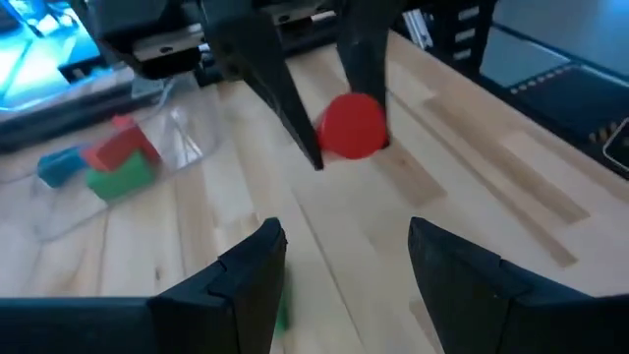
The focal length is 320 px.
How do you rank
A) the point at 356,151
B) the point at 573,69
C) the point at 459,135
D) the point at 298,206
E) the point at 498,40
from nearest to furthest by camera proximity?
the point at 356,151 → the point at 298,206 → the point at 459,135 → the point at 573,69 → the point at 498,40

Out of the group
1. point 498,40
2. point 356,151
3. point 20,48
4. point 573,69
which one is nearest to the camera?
point 356,151

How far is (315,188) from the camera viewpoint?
33.5 cm

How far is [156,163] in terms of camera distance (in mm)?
398

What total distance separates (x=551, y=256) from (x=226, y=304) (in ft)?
0.91

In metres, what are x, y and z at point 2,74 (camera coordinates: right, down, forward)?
(-3.012, -1.013, 3.019)

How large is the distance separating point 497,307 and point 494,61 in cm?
213.8

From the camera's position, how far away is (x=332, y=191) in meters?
0.33

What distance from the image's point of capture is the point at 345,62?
0.18 m

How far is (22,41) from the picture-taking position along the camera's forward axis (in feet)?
11.72

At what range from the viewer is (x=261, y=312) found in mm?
76

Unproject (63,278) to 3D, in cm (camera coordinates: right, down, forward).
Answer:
(-24.8, 9.6, 30.6)

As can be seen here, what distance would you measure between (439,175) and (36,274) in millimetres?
416

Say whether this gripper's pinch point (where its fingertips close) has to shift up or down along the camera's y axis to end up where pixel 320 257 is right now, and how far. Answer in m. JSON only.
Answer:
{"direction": "down", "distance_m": 0.048}

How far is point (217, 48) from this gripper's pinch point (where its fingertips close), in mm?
102

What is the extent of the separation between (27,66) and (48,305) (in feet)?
13.96

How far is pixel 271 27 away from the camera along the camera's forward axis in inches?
5.53

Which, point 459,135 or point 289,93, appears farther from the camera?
point 459,135

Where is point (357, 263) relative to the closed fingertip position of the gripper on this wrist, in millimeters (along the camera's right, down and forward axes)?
(23, 51, 160)

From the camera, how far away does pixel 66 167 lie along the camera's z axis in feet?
1.32

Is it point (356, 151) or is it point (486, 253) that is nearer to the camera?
point (486, 253)

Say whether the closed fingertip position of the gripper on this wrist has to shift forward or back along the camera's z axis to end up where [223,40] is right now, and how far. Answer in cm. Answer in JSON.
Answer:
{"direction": "forward", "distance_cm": 2.9}

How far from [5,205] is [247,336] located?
505 millimetres

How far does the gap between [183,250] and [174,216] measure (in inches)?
1.88

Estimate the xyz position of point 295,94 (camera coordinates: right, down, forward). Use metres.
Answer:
(-0.011, -0.041, 0.153)

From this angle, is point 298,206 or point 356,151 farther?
point 298,206

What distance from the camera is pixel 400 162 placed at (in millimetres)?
339
